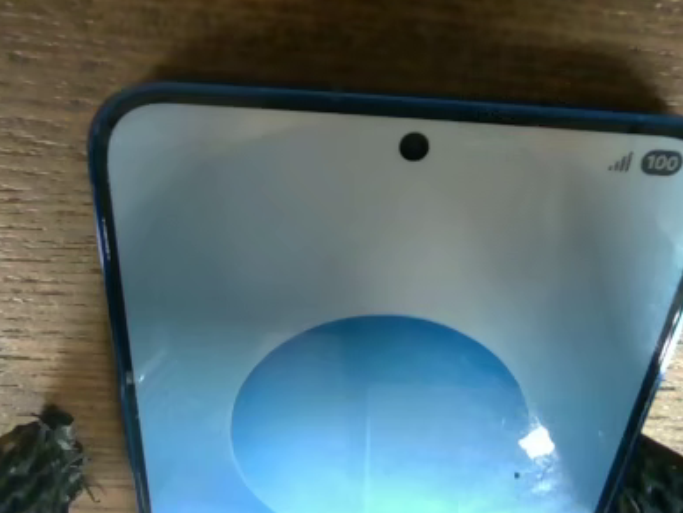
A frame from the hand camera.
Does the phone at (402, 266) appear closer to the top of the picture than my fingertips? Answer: yes
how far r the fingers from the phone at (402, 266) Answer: roughly 4.0 cm
